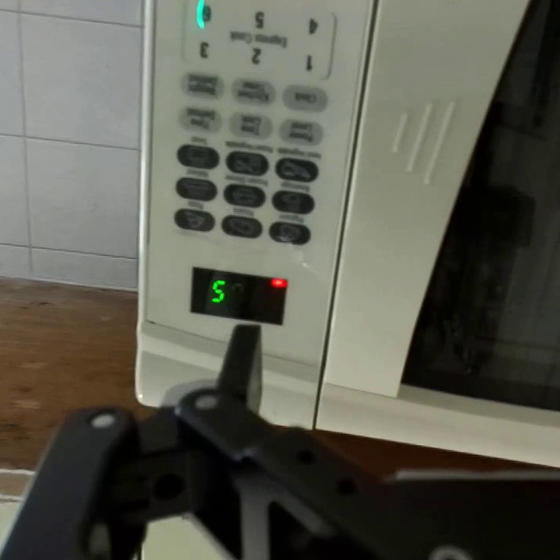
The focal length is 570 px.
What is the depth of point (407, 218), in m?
0.194
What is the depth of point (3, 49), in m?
0.516
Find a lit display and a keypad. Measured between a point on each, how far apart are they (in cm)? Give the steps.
Lit display: pixel (250, 299), depth ≈ 20.8 cm
Keypad: pixel (247, 163), depth ≈ 19.4 cm
Gap in the image plane ≈ 4.7 cm
Depth gap = 20.8 - 19.4 = 1.4 cm
Distance = √(gap in the image plane² + depth gap²) = √(4.7² + 1.4²) = 4.9 cm
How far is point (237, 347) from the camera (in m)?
0.140
